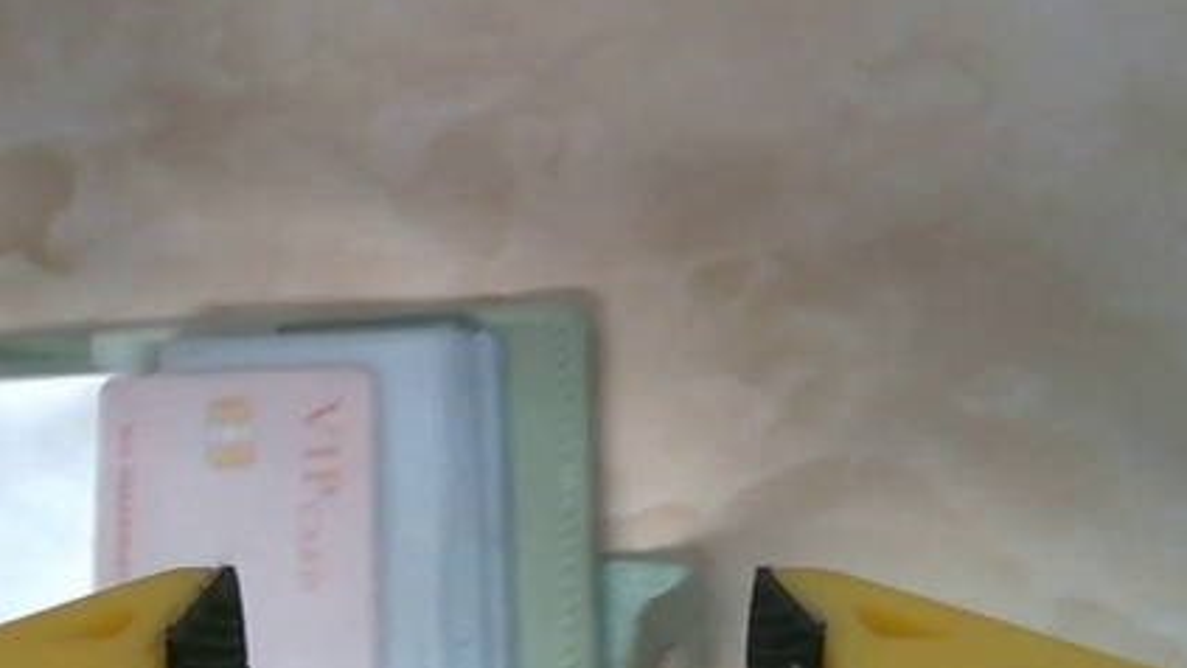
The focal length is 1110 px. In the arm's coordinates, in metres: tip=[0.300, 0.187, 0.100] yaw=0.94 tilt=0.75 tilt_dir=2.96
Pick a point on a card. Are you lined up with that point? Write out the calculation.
Card: pixel (225, 467)
Going straight down, the gripper lands at: (703, 540)
Offset right in the picture: about -0.085 m
Offset up in the picture: about 0.011 m
Picture right, in the arm's axes = (cos(yaw), sin(yaw)) = (cos(0.94), sin(0.94)) = (0.590, 0.808)
Picture up, in the arm's axes = (-sin(yaw), cos(yaw)) = (-0.808, 0.590)
Move = offset right * picture right + offset up * picture up = -0.085 * (0.590, 0.808) + 0.011 * (-0.808, 0.590) = (-0.059, -0.062) m
Goal = tip + move = (0.300, 0.187) + (-0.059, -0.062) = (0.241, 0.125) m
Distance to move = sqrt((-0.059)^2 + (-0.062)^2) = 0.086 m
Lined up (within 0.02 m)? 0.086 >= 0.02, so no
